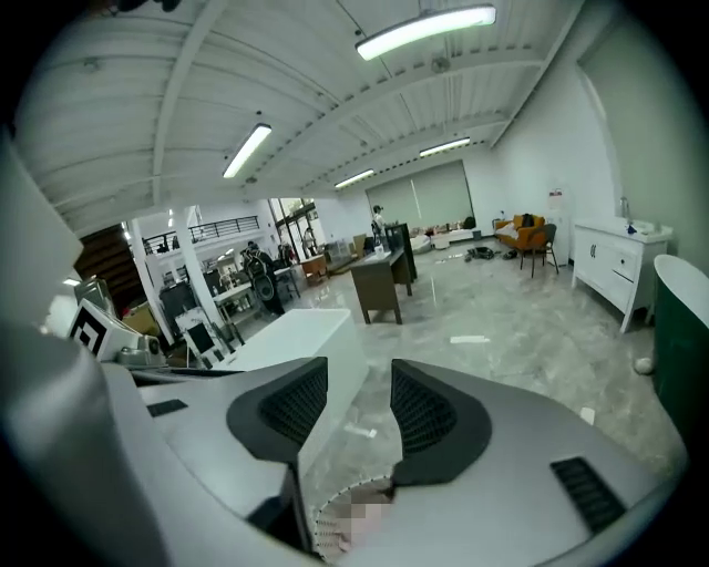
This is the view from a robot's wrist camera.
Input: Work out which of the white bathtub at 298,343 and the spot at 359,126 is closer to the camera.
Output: The white bathtub at 298,343
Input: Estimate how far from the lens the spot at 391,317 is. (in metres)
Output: Roughly 2.05m
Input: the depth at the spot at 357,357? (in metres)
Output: Roughly 1.21m
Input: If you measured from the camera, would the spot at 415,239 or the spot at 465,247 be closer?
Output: The spot at 465,247
